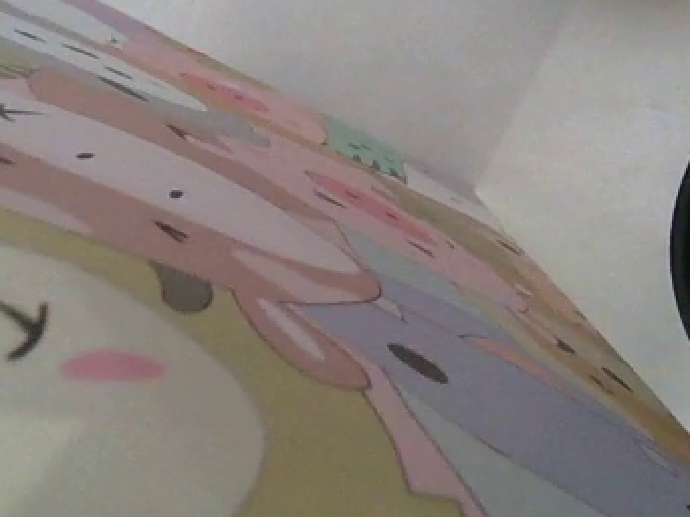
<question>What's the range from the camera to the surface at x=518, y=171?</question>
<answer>291 mm</answer>
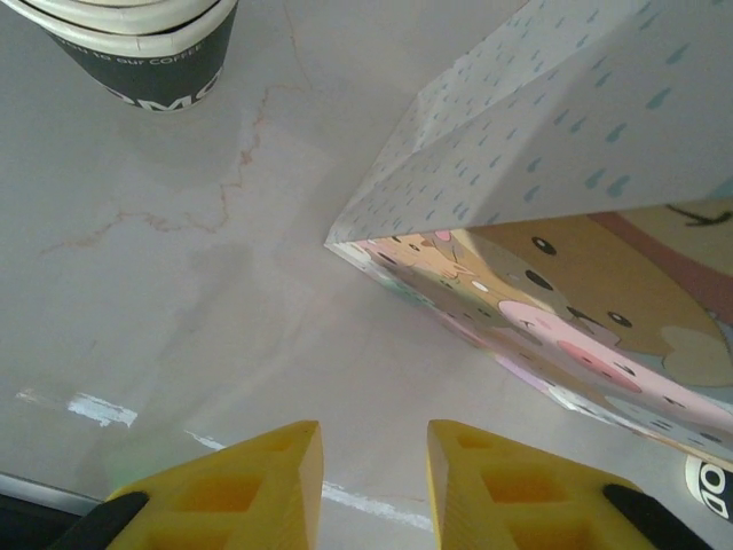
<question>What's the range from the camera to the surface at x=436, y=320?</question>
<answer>273 mm</answer>
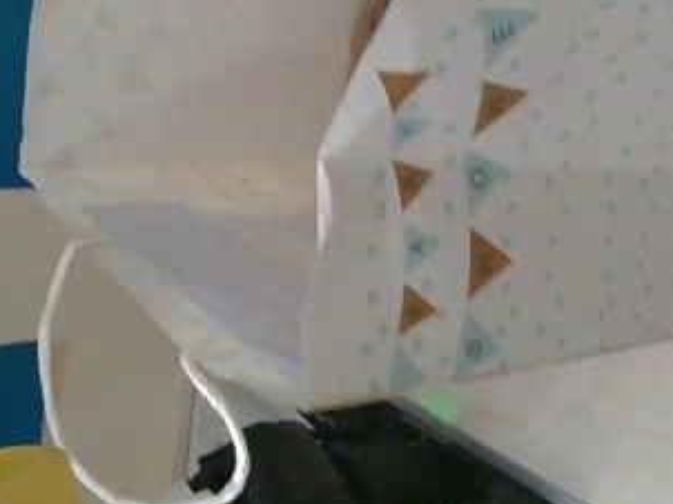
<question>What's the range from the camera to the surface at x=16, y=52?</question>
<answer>658 mm</answer>
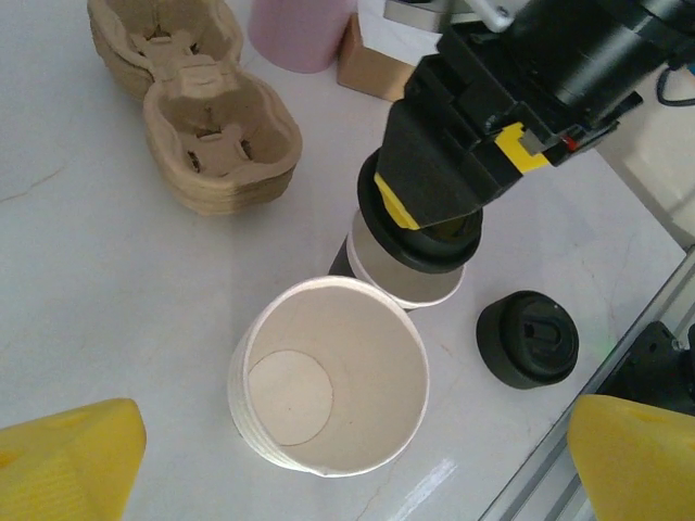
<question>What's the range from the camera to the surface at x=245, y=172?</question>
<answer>310 mm</answer>
